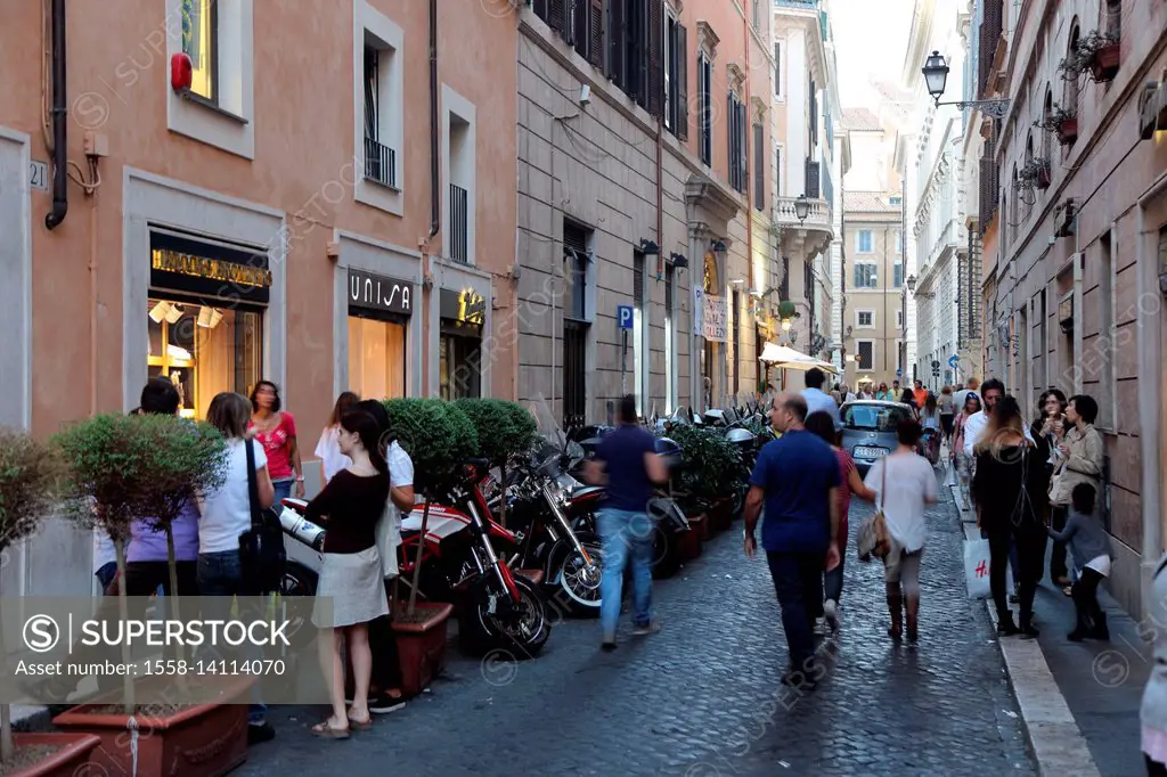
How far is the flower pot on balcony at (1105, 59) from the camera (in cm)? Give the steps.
Opposite edges: (1105, 44), (1105, 82)
True span ≈ 30.7 cm
Span in the image = 82 − 44 = 38 px
Focal length ≈ 1310 px
Depth = focal length × true span / span in the image = 1310 × 30.7 / 38 = 1058.3 cm
